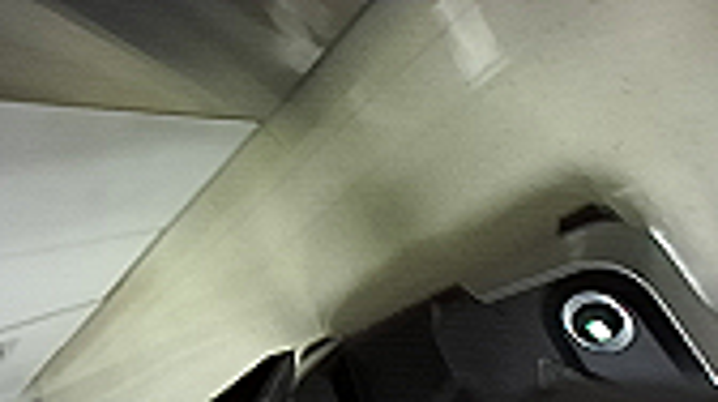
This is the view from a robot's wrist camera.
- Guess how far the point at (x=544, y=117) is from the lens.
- The range from the camera to the point at (x=544, y=117) is 63.9 centimetres.
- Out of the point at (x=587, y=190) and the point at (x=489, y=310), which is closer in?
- Looking at the point at (x=587, y=190) and the point at (x=489, y=310), the camera sits closer to the point at (x=489, y=310).
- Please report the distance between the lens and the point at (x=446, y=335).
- In this image, the depth of the point at (x=446, y=335) is roughly 46.3 centimetres.
